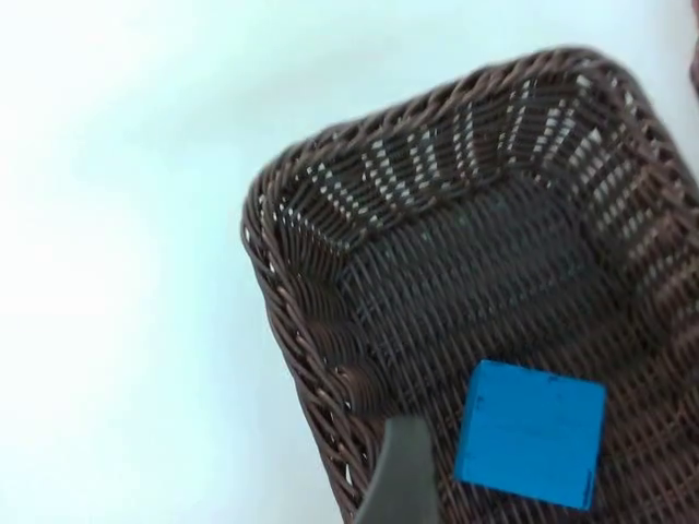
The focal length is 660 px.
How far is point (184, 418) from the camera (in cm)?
33.7
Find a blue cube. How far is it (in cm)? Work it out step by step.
Pixel: (532, 423)
Edges: (519, 495), (545, 373)
Span in pixels = sqrt((545 - 519)**2 + (495 - 373)**2) = 125 px
Real span ~ 4.9 cm
Distance = focal length * real span / span in pixels = 660 * 4.9 / 125 = 25.9 cm
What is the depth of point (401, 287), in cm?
33.5
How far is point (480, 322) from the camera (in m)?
0.329
